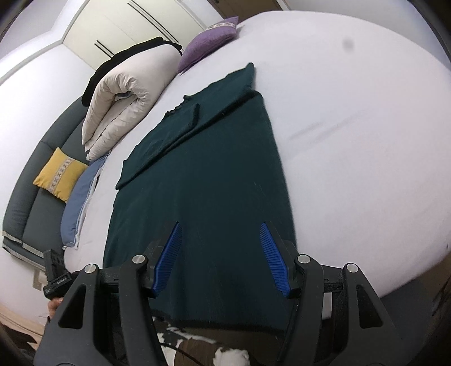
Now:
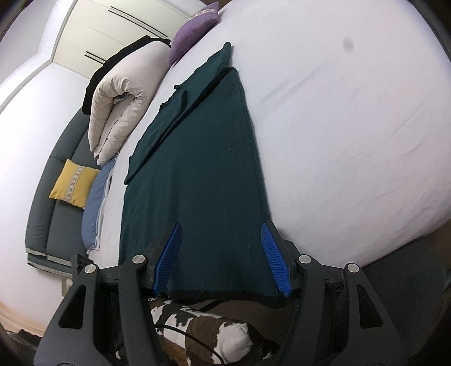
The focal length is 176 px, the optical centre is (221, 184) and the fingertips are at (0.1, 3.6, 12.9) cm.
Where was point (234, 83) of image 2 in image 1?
[260, 110]
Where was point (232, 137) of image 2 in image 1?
[257, 168]
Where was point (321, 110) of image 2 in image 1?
[353, 159]
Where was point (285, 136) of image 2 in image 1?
[316, 177]
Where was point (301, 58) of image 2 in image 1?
[334, 100]
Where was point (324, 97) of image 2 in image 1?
[357, 147]
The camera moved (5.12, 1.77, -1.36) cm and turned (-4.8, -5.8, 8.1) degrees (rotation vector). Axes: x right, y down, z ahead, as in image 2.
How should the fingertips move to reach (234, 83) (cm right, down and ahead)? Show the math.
In image 1: (260, 110)
Lens distortion: large, but it mostly cancels out here
Corrected for the turn = (260, 110) rotated by (4.8, 5.8, -8.1) degrees = (268, 83)
Parallax in x = 268 - 234 = 34 px
Pixels from centre = 268 - 221 = 47 px
Depth = (focal length × move right - pixels from centre × move ahead) / parallax = (176 × 5.12 - 47 × (-1.36)) / 34 = (901.12 - (-63.92)) / 34 = 965.04 / 34 = 28.4 cm
Right of the camera ≈ 2.5 cm
Down from the camera ≈ -18.5 cm
From the fingertips = (right, down, depth) - fingertips = (2.5, -18.5, 28.4) - (0.1, 3.6, 12.9) = (2.4, -22.1, 15.5) cm
Between the fingers? no
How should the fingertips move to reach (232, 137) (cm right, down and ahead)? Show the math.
In image 1: (257, 168)
Lens distortion: small
Corrected for the turn = (257, 168) rotated by (4.8, 5.8, -8.1) degrees = (273, 146)
Parallax in x = 273 - 232 = 41 px
Pixels from centre = 273 - 221 = 52 px
Depth = (focal length × move right - pixels from centre × move ahead) / parallax = (176 × 5.12 - 52 × (-1.36)) / 41 = (901.12 - (-70.72)) / 41 = 971.84 / 41 = 23.7 cm
Right of the camera = (x - centre x) × depth / focal length = (232 - 221) × 23.7 / 176 = 1.5 cm
Down from the camera = (y - centre y) × depth / focal length = (137 - 184) × 23.7 / 176 = -6.3 cm
From the fingertips = (right, down, depth) - fingertips = (1.5, -6.3, 23.7) - (0.1, 3.6, 12.9) = (1.4, -9.9, 10.8) cm
Between the fingers? no
